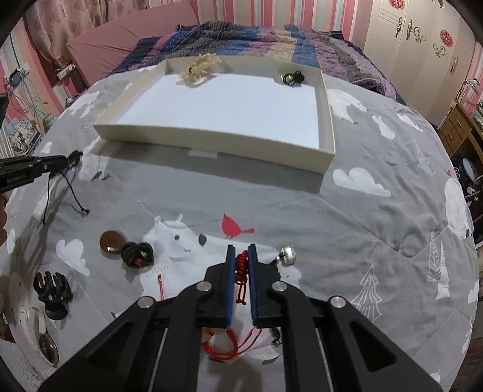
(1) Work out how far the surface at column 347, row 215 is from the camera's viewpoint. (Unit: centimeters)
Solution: 16.9
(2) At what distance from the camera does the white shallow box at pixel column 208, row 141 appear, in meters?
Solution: 0.195
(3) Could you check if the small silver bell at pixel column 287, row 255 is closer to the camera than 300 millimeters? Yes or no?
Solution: yes
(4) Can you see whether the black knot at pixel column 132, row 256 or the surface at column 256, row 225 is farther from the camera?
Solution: surface at column 256, row 225
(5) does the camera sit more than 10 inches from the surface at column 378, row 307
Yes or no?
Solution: no
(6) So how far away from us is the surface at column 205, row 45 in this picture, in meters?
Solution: 1.079
